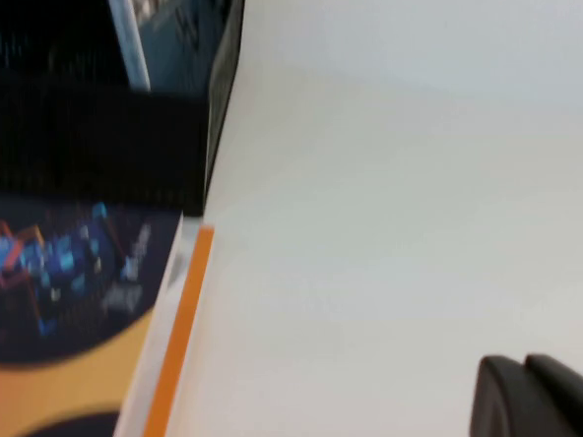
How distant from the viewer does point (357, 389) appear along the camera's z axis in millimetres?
267

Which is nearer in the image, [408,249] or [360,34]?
[408,249]

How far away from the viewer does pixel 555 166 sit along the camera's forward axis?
45.2 centimetres

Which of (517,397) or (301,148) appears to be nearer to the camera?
(517,397)

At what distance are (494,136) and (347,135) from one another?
122mm

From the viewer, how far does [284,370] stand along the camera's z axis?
268 mm

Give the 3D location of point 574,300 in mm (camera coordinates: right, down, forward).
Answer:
(158, 46, 338)

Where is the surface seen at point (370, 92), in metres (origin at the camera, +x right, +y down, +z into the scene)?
(0.066, -0.105, 0.503)

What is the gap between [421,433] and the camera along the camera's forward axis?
0.836 feet

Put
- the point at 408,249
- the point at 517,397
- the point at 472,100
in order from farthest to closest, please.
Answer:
1. the point at 472,100
2. the point at 408,249
3. the point at 517,397

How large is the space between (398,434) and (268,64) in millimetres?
370

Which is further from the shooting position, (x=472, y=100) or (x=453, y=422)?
(x=472, y=100)

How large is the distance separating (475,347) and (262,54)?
0.352m

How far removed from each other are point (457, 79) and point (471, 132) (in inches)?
4.24

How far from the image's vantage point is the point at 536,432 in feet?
0.283

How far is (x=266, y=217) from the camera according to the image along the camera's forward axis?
13.85 inches

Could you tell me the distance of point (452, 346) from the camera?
0.296 metres

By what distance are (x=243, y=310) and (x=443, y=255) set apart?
0.128 metres

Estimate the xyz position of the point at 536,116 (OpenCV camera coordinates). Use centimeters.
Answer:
(20.7, -8.6, 51.7)

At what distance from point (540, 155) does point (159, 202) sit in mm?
298

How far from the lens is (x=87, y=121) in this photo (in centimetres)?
28.9

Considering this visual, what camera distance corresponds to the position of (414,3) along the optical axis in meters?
0.533

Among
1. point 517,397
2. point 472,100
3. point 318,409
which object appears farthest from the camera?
point 472,100
